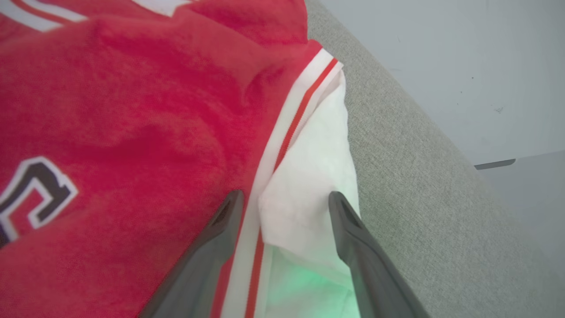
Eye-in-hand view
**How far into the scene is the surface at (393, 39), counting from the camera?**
It's roughly 0.308 m from the lens.

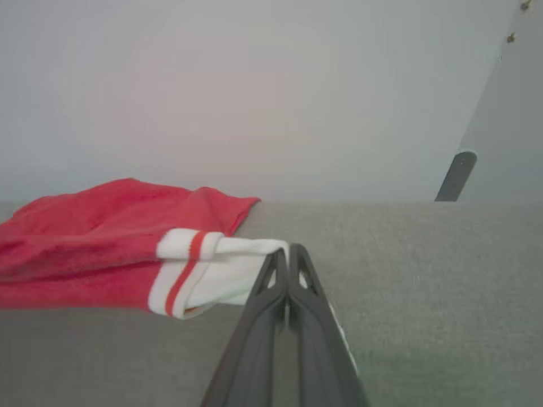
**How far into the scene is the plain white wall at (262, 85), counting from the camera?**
It's roughly 0.369 m from the lens.

